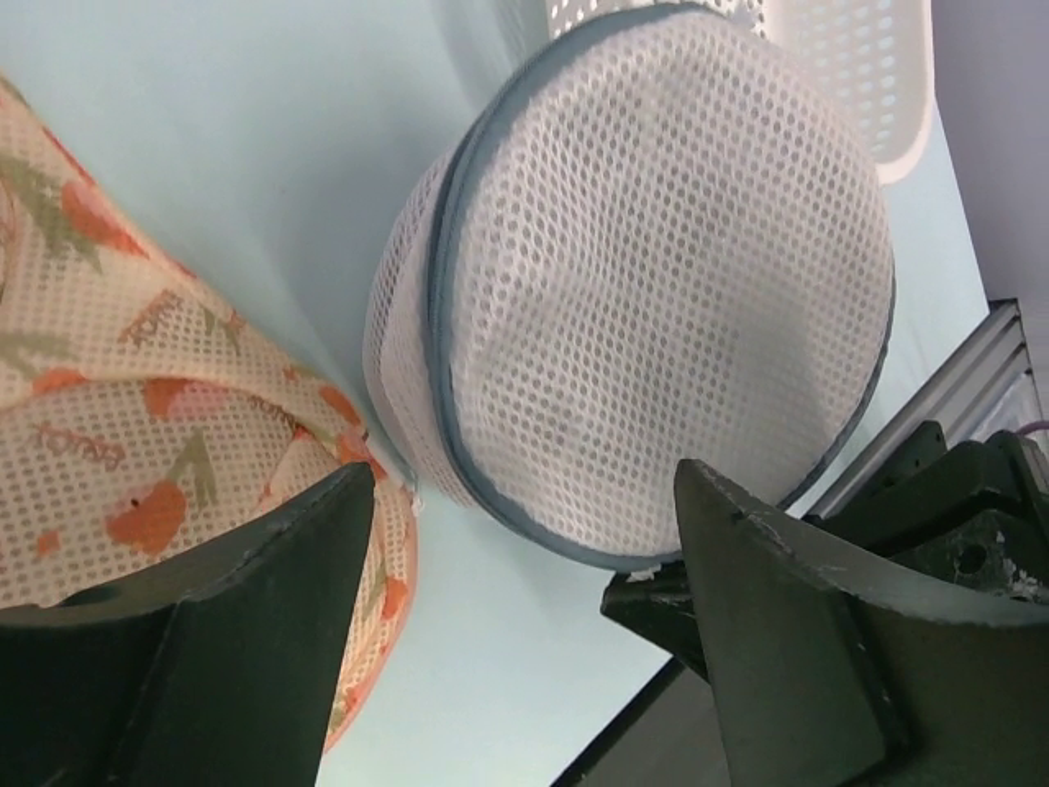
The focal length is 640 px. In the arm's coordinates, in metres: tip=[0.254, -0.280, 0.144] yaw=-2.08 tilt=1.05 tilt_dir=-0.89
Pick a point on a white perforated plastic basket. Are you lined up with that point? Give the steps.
White perforated plastic basket: at (864, 50)
Where the gripper would land if it went straight down: (469, 469)
Gap right in the picture: about 0.296 m
Gap up in the picture: about 0.242 m
Picture right, in the arm's axes = (cos(yaw), sin(yaw)) = (cos(-2.08), sin(-2.08)) = (-0.487, -0.873)
Picture up, in the arm's axes = (-sin(yaw), cos(yaw)) = (0.873, -0.487)
Move = gap right * picture right + gap up * picture up = 0.296 * (-0.487, -0.873) + 0.242 * (0.873, -0.487) = (0.067, -0.376) m
New position = tip + move = (0.254, -0.280) + (0.067, -0.376) = (0.321, -0.656) m
Distance to move = sqrt(0.067^2 + (-0.376)^2) = 0.382 m
Lined up (within 0.02 m)? 0.382 >= 0.02, so no
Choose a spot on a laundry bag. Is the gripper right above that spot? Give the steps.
Laundry bag: at (635, 279)
Where the gripper would land if it went straight down: (469, 469)
Gap right in the picture: about 0.045 m
Gap up in the picture: about 0.054 m
Picture right, in the arm's axes = (cos(yaw), sin(yaw)) = (cos(-2.08), sin(-2.08)) = (-0.487, -0.873)
Picture up, in the arm's axes = (-sin(yaw), cos(yaw)) = (0.873, -0.487)
Move = gap right * picture right + gap up * picture up = 0.045 * (-0.487, -0.873) + 0.054 * (0.873, -0.487) = (0.025, -0.066) m
New position = tip + move = (0.254, -0.280) + (0.025, -0.066) = (0.279, -0.346) m
Distance to move = sqrt(0.025^2 + (-0.066)^2) = 0.071 m
Lined up (within 0.02 m)? 0.071 >= 0.02, so no
